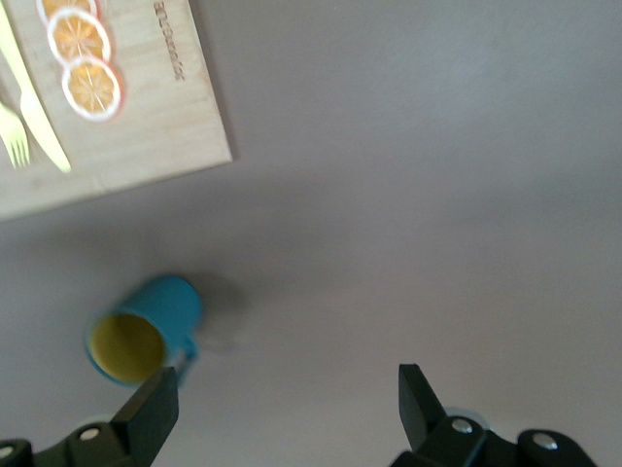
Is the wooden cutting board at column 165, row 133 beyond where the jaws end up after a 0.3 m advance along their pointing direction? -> no
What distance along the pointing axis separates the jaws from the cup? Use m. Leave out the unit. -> 0.232
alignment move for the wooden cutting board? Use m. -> 0.134 left, 0.135 up
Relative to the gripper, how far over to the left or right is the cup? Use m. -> 0.170 left
